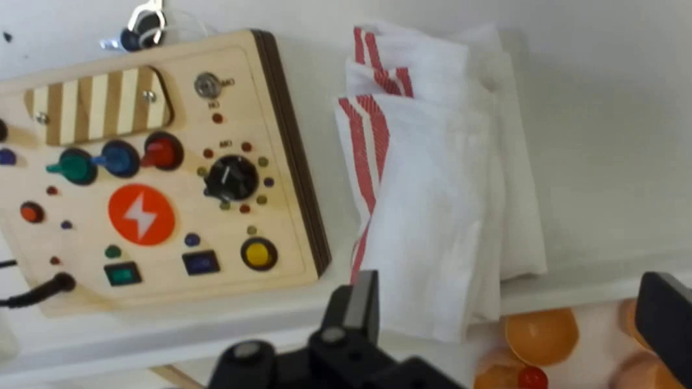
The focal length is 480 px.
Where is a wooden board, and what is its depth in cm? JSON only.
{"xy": [238, 54], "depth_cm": 25.1}
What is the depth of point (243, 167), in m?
0.266
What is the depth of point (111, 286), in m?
0.306
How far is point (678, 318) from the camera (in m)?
0.138
